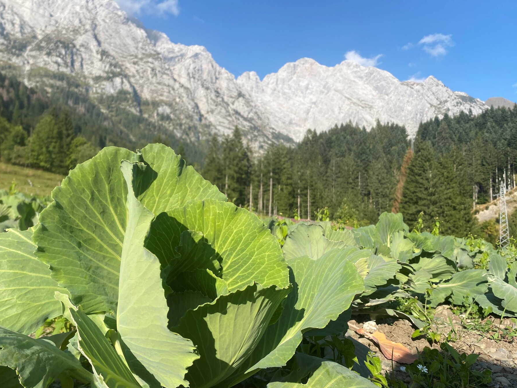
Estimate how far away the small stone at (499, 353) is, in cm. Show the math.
Edges: (488, 354), (507, 354)
True size ≈ 13.9 cm
Apparent size = 507 − 488 = 19 px
Focal length ≈ 330 px
Distance = focal length × true size / apparent size = 330 × 13.9 / 19 = 241.4 cm
